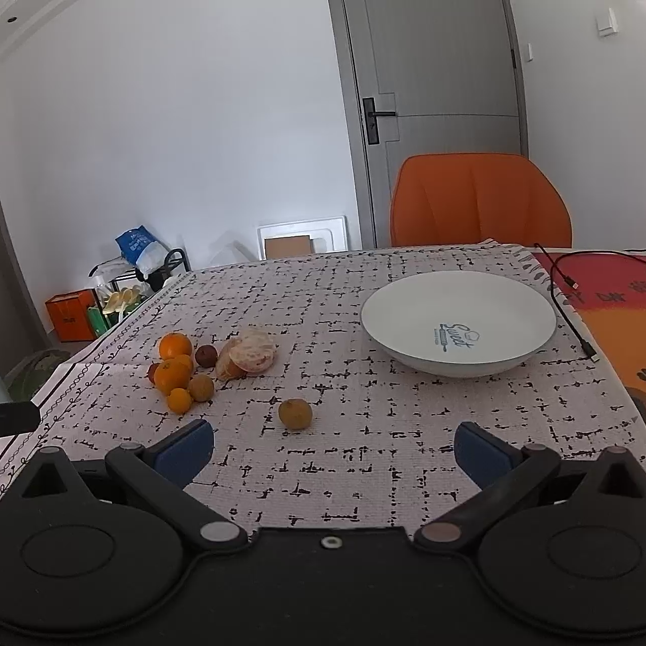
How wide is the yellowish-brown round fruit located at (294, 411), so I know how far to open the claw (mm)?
I'd estimate 28 mm.
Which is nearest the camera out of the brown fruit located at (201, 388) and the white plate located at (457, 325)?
The nearer one is the brown fruit.
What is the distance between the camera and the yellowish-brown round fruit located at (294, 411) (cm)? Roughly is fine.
That's 31 cm.
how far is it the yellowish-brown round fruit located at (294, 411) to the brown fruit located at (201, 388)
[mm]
I'd say 112 mm.
